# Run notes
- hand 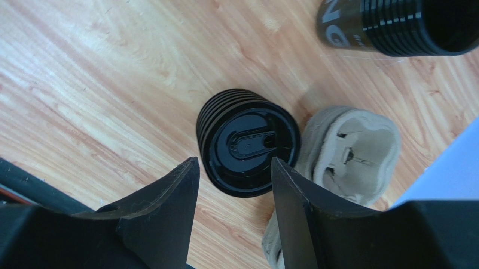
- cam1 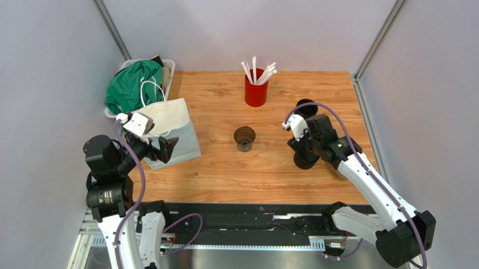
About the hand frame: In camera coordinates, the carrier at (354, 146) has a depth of 293 mm.
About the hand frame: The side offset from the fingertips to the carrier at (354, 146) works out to 144 mm to the right.
